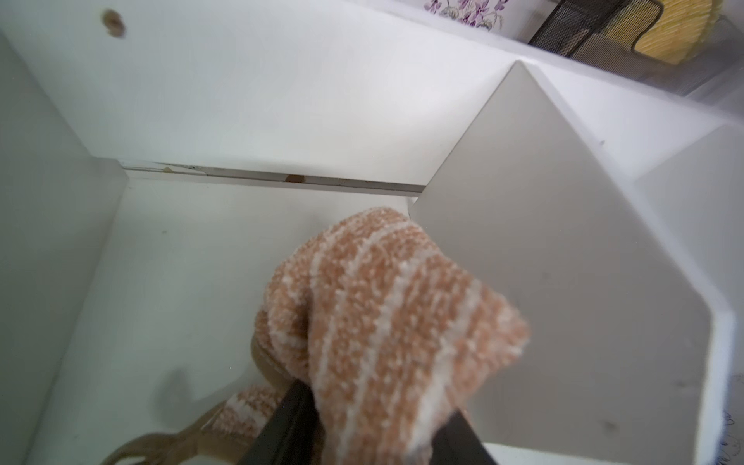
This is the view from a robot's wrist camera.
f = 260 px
State the distance between the gripper fingertips and the small brown crumb at (112, 21). Reply in plain English.
Distance from the claw tips to the small brown crumb at (112, 21) is estimated at 13.6cm.
